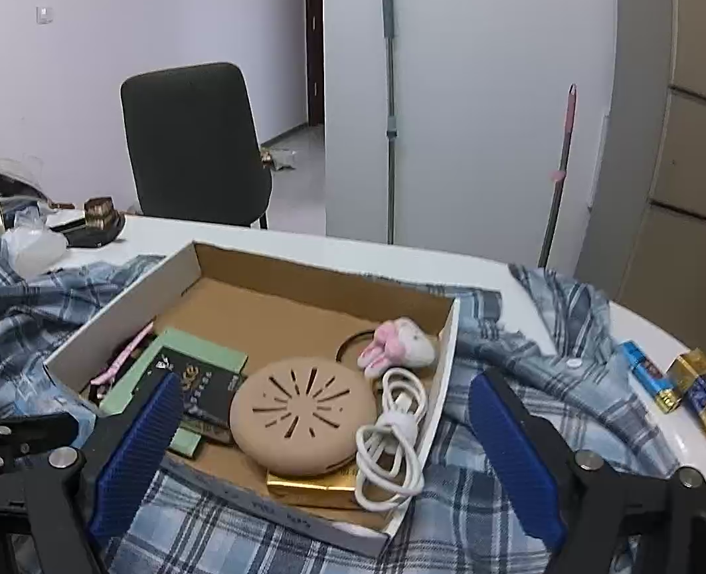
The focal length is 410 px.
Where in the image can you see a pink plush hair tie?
(400, 345)

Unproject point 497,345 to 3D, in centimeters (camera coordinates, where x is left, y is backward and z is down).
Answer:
(-10.6, -28.4, 4.3)

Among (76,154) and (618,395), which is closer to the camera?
(618,395)

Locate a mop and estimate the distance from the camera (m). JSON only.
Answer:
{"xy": [390, 99], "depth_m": 1.213}

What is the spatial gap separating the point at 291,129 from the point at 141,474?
4.051m

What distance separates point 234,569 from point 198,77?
1042 millimetres

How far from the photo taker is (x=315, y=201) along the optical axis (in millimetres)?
2535

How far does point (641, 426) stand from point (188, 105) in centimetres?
109.9

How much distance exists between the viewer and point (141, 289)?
29.9 centimetres

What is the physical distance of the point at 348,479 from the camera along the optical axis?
194 mm

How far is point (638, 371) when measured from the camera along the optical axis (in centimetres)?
27.7

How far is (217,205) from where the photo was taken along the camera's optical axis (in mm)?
1146

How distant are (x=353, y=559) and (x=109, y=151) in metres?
2.229

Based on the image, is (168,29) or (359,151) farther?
(168,29)

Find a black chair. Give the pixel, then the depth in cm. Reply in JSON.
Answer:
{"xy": [191, 139], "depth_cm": 98.7}

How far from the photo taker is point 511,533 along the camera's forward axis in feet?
0.597

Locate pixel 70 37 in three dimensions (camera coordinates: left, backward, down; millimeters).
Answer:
(1311, -1300, -1162)

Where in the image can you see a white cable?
[394, 444]

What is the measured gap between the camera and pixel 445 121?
1.211 metres

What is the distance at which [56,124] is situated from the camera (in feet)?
4.642

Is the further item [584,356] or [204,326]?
[204,326]

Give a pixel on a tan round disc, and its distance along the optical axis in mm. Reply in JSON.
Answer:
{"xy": [301, 414], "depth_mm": 212}
